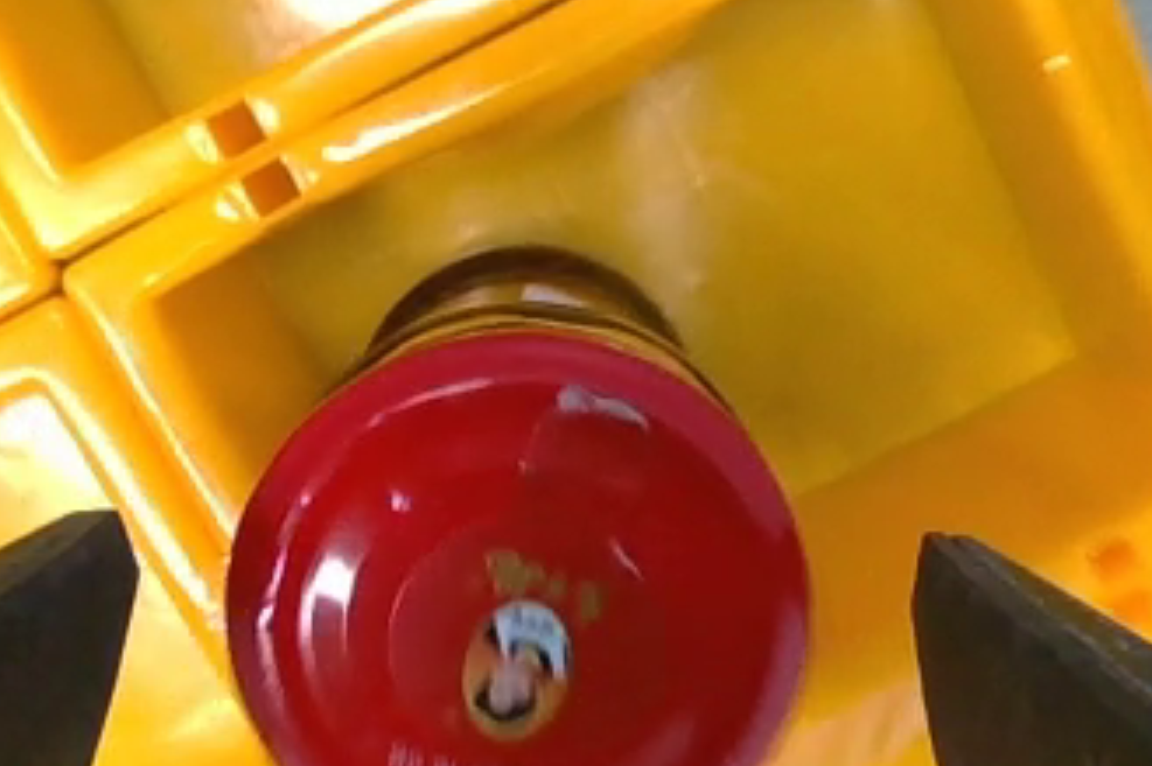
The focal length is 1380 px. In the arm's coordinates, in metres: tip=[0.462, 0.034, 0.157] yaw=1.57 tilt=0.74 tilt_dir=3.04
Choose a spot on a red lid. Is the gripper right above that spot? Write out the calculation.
Red lid: at (516, 592)
Going straight down, the gripper lands at: (522, 556)
Error right in the picture ≈ 0.000 m
Error up in the picture ≈ -0.004 m
Picture right, in the arm's axes = (cos(yaw), sin(yaw)) = (cos(1.57), sin(1.57)) = (0.001, 1.000)
Picture up, in the arm's axes = (-sin(yaw), cos(yaw)) = (-1.000, 0.001)
Move = error right · picture right + error up · picture up = 0.000 · (0.001, 1.000) + (-0.004) · (-1.000, 0.001) = (0.004, 0.000) m
New position = tip + move = (0.462, 0.034) + (0.004, 0.000) = (0.466, 0.034) m
Distance to move = √(0.004² + 0.000²) = 0.004 m
Lined up (within 0.02 m)? 0.004 < 0.02, so yes
